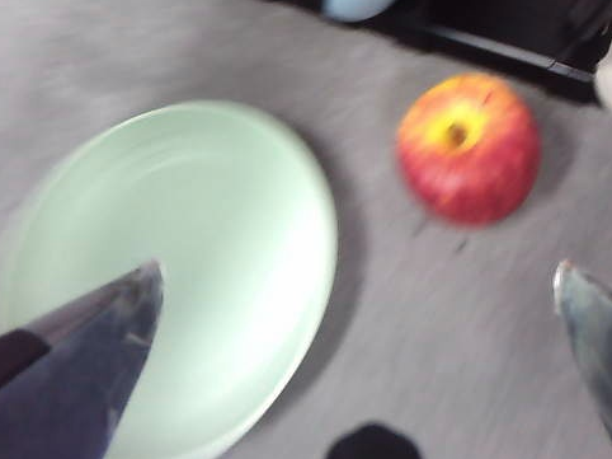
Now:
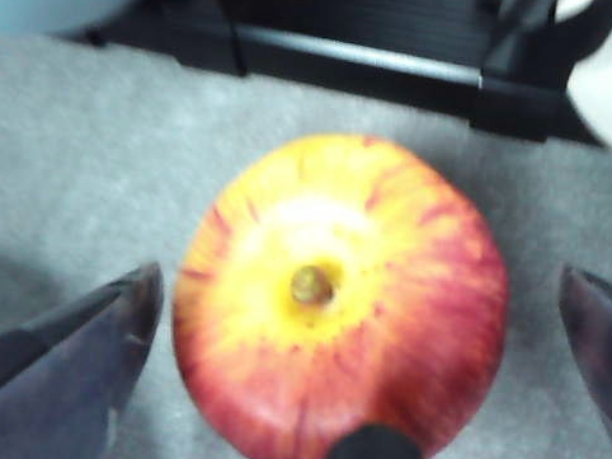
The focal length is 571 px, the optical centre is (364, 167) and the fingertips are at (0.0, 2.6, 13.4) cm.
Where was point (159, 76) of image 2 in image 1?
[383, 48]
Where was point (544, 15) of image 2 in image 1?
[592, 35]
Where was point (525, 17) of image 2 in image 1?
[582, 34]
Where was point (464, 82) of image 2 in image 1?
[542, 64]
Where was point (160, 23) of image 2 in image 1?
[393, 20]
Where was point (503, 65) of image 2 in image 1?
[564, 57]
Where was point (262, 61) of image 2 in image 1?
[441, 44]
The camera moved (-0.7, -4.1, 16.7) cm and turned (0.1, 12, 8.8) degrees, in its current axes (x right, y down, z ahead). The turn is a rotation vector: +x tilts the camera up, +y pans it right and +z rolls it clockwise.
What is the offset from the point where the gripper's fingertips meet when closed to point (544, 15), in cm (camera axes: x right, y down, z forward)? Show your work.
Match in image 1: (592, 35)
Lens distortion: small
With the camera's turn undone = (592, 35) rotated by (-0.1, -12, -8.8) degrees = (442, 21)
Shift in x = 442 - 544 = -102 px
Pixels from centre = 442 - 364 = 78 px
Depth = (focal length × move right - pixels from centre × move ahead) / shift = (571 × (-0.7) - 78 × 16.7) / (-102) = (-399.7 - 1302.6) / (-102) = -1702.3 / (-102) = 16.7 cm
Right of the camera = (x - centre x) × depth / focal length = (544 - 364) × 16.7 / 571 = 5.3 cm
Down from the camera = (y - centre y) × depth / focal length = (15 - 167) × 16.7 / 571 = -4.4 cm
From the fingertips = (right, down, depth) - fingertips = (5.3, -4.4, 16.7) - (0.0, 2.6, 13.4) = (5.3, -7.0, 3.3) cm
Between the fingers? no
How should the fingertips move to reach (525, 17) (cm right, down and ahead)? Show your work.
Match in image 1: (582, 34)
Lens distortion: small
With the camera's turn undone = (582, 34) rotated by (-0.1, -12, -8.8) degrees = (433, 21)
Shift in x = 433 - 525 = -92 px
Pixels from centre = 433 - 364 = 69 px
Depth = (focal length × move right - pixels from centre × move ahead) / shift = (571 × (-0.7) - 69 × 16.7) / (-92) = (-399.7 - 1152.3) / (-92) = -1552 / (-92) = 16.9 cm
Right of the camera = (x - centre x) × depth / focal length = (525 - 364) × 16.9 / 571 = 4.8 cm
Down from the camera = (y - centre y) × depth / focal length = (17 - 167) × 16.9 / 571 = -4.4 cm
From the fingertips = (right, down, depth) - fingertips = (4.8, -4.4, 16.9) - (0.0, 2.6, 13.4) = (4.8, -7.0, 3.5) cm
Between the fingers? no
